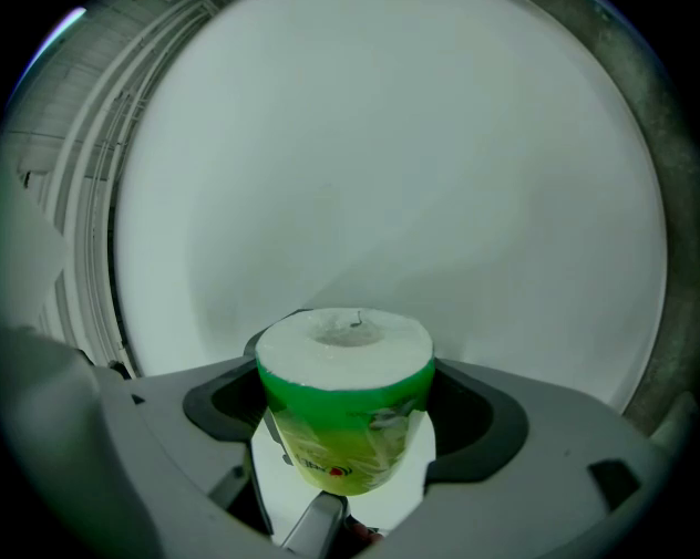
Camera distance of the surface at (248, 370)? A rough figure will do. Say it as you would aloud. Answer: Three inches
Judging from the image, how far is the surface at (487, 252) from the surface at (391, 151)? A rough figure will do. Say it as you would aloud. Answer: Six inches
What distance is the surface at (370, 213) from the camera at? A rough figure will do. Say it as you would aloud. Answer: Six inches
How far away from the viewer does the surface at (454, 302) sit? A rough figure will do. Say it as you would aloud. Answer: Six inches
What depth does the camera see the surface at (391, 151) at? A rough figure will do. Say it as you would aloud. Answer: Six inches
